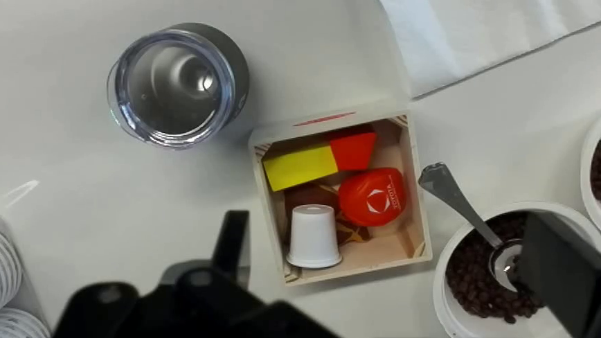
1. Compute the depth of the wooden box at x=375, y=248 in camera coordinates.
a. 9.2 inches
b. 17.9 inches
b. 17.9 inches
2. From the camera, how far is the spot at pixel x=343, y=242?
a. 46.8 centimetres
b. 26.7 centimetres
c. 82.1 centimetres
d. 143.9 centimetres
a. 46.8 centimetres
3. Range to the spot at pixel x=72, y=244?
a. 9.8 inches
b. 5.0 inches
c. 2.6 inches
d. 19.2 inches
d. 19.2 inches
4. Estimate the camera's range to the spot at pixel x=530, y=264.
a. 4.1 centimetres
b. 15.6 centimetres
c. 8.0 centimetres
b. 15.6 centimetres
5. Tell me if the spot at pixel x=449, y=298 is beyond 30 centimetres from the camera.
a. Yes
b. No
a. Yes
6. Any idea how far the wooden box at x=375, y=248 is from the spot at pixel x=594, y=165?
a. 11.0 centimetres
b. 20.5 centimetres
b. 20.5 centimetres
